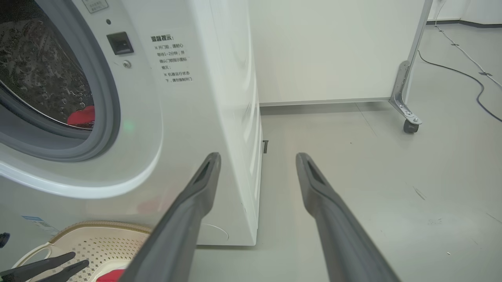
farther from viewpoint the printed notice at (168, 53) vs the warning sticker at (40, 223):
warning sticker
the printed notice at (168, 53) width, estimated (millimetres):
38
foreground pick, the caster at (410, 127) vs the washing machine:
washing machine
true distance the printed notice at (168, 53) to the washing machine at (130, 96) (millimetres):
87
